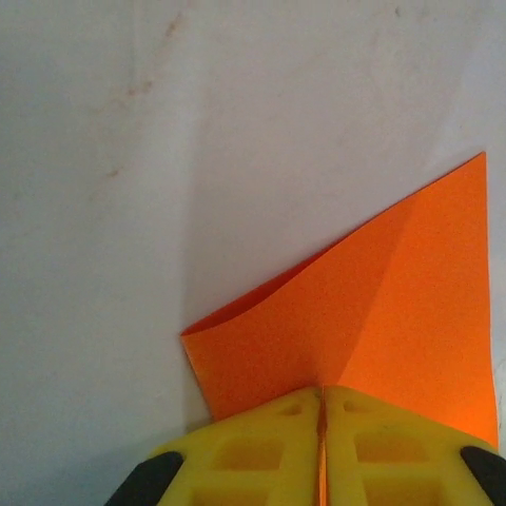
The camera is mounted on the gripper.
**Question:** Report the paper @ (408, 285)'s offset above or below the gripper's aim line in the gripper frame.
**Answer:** Up 0.7 in

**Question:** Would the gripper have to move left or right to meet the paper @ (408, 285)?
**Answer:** Right

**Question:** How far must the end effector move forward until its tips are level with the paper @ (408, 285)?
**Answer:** 1.0 in

